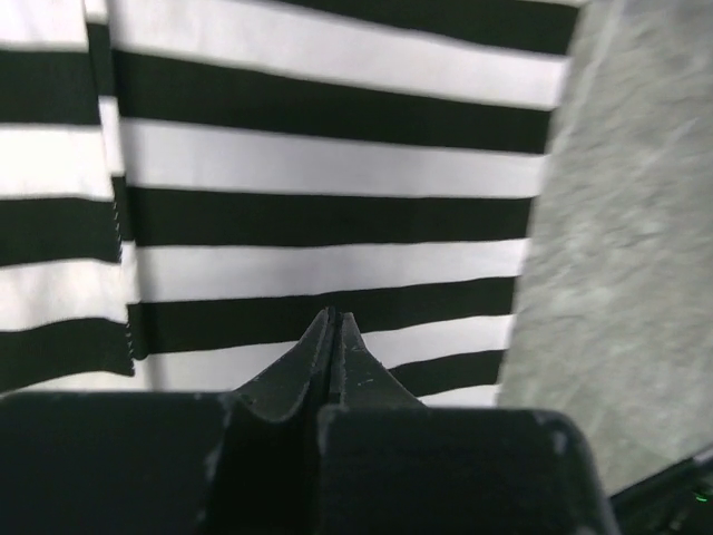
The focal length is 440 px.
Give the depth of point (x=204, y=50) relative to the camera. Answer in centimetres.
13.1 centimetres
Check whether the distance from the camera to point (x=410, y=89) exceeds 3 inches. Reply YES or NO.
YES
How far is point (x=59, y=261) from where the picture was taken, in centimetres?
13.2 centimetres
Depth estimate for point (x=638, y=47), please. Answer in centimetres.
20.3 centimetres
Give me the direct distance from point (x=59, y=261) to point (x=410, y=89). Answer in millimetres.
132 millimetres
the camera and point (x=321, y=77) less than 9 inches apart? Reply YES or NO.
YES
